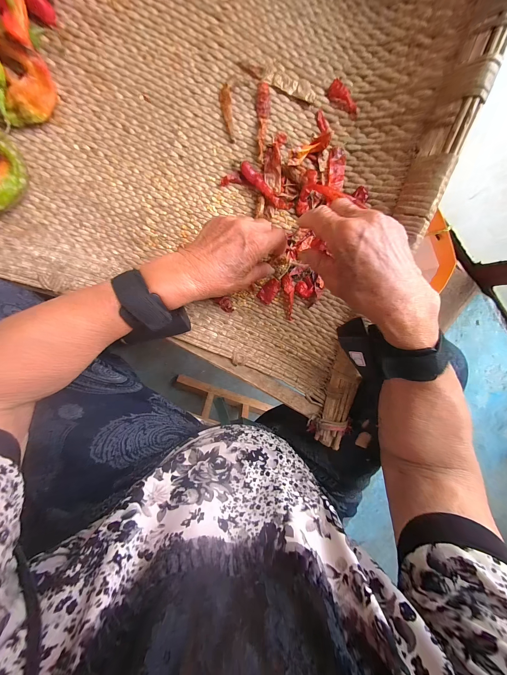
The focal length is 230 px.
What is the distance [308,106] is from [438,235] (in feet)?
1.188

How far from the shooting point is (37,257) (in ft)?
0.817

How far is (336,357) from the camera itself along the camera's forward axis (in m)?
0.306

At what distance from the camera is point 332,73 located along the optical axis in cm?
30.5

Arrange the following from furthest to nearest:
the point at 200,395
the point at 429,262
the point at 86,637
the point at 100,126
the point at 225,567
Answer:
the point at 200,395 > the point at 429,262 > the point at 100,126 > the point at 225,567 > the point at 86,637

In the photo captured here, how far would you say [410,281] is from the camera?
0.615 ft

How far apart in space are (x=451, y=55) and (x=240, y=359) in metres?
0.417

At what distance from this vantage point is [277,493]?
0.814 feet

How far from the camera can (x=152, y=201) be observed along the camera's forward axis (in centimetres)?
28.1

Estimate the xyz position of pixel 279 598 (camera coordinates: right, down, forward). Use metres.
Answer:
(0.019, 0.191, 0.165)

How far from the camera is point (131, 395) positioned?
0.999 feet

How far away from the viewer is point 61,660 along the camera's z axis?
11.8cm

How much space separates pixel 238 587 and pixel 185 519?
0.210 feet

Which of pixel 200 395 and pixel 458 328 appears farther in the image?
pixel 458 328

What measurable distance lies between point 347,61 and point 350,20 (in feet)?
0.180

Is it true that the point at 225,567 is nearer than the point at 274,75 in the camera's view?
Yes

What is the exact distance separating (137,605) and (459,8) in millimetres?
621

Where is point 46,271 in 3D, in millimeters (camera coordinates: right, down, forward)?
(-229, -73, 250)

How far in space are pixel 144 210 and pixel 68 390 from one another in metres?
0.229

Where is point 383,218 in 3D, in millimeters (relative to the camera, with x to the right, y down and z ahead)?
(107, -98, 186)

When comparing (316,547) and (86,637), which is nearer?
(86,637)

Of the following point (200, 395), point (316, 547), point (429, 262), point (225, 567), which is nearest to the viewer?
point (225, 567)

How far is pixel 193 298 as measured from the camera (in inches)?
8.71
